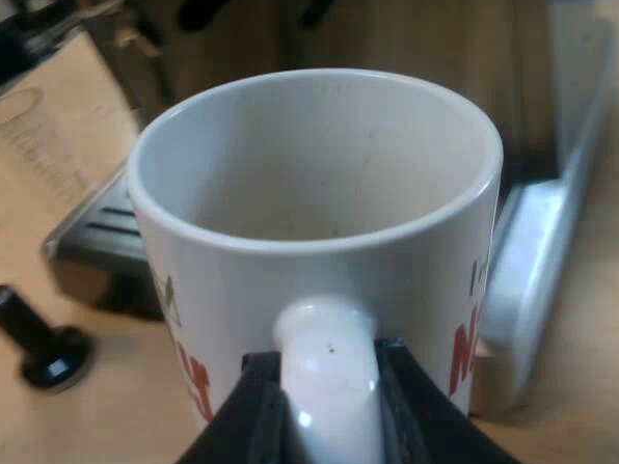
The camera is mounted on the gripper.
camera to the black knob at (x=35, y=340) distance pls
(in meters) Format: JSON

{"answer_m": 0.400}

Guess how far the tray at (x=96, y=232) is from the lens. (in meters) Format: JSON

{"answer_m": 0.429}

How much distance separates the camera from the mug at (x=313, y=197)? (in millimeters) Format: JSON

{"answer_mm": 189}

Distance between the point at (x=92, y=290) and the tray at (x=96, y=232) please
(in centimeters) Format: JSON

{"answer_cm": 3.9}

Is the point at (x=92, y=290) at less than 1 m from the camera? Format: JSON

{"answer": true}

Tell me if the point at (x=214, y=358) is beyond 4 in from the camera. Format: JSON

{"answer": true}

